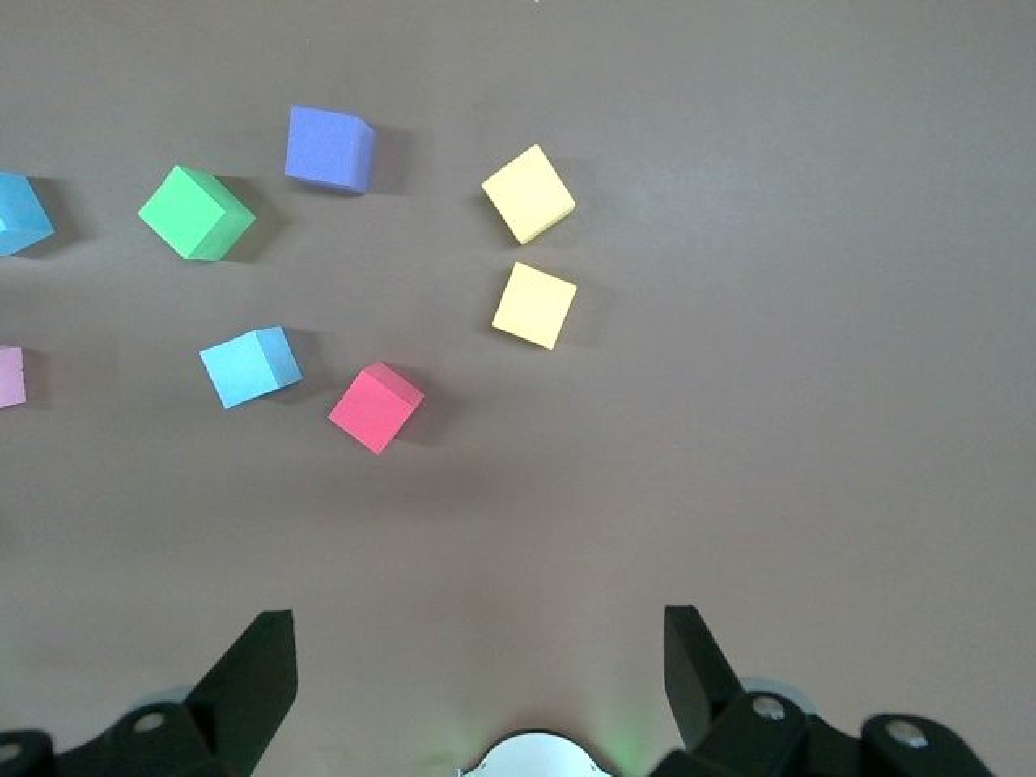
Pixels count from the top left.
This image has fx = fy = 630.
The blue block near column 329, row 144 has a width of 2.9 inches.
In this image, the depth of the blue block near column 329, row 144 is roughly 21.9 inches.
